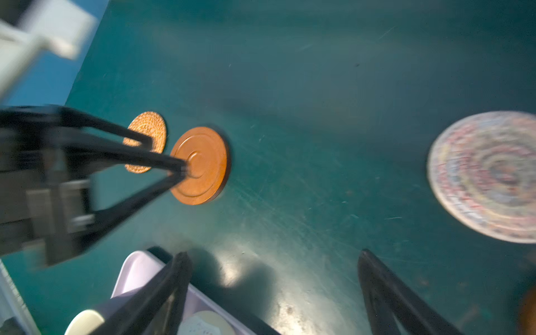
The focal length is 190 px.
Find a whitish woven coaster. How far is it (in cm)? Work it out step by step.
Position in the image: (487, 177)
Edges: (481, 113), (481, 233)
Apparent size = 233 - 113 = 120 px
Actual size ≈ 10.4 cm
Depth = focal length · actual size / apparent size = 190 · 10.4 / 120 = 16.5 cm
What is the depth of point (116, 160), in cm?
11.5
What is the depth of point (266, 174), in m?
0.250
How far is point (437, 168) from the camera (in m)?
0.184
